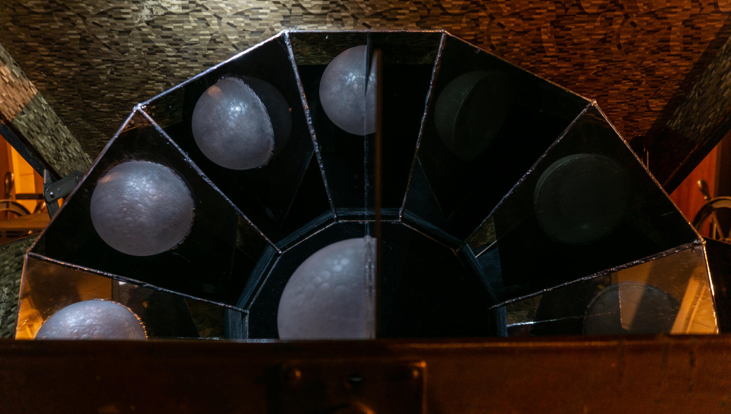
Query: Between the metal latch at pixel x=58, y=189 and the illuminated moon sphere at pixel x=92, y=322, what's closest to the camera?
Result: the illuminated moon sphere
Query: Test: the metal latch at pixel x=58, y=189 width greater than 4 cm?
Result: nope
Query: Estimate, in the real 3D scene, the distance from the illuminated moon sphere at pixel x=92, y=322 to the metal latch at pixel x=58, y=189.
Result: approx. 14.8 cm
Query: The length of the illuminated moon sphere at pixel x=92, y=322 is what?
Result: approx. 7.4 cm
